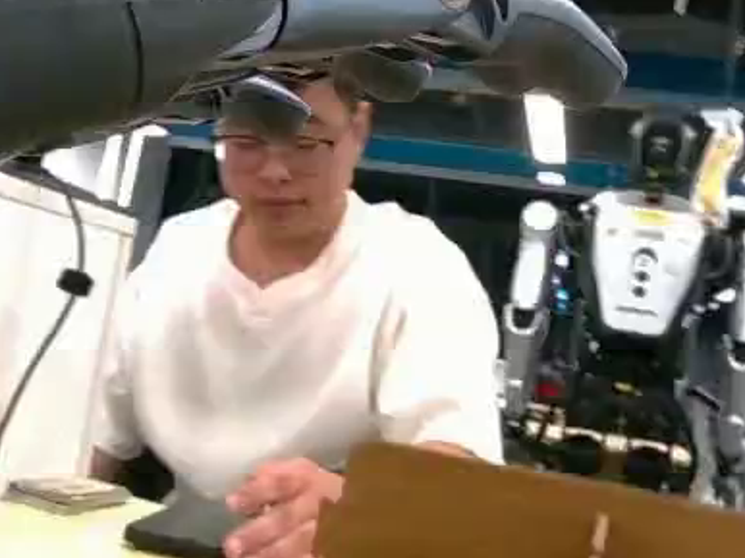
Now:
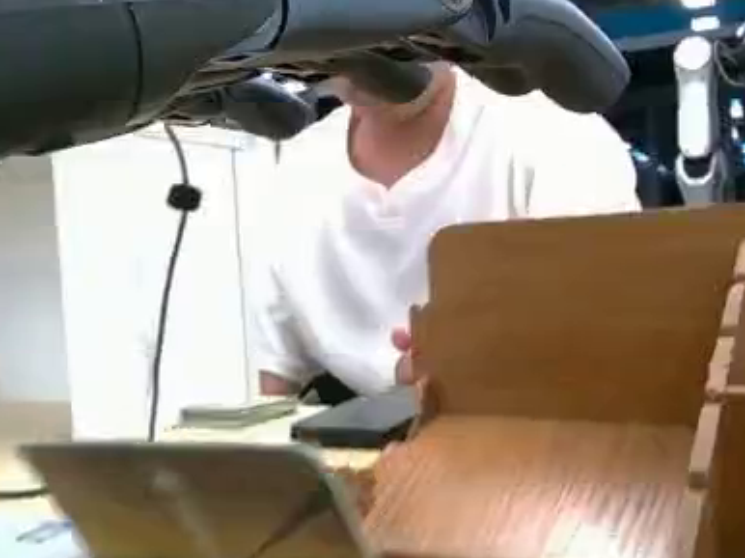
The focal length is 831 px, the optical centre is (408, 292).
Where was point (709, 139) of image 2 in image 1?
[538, 296]
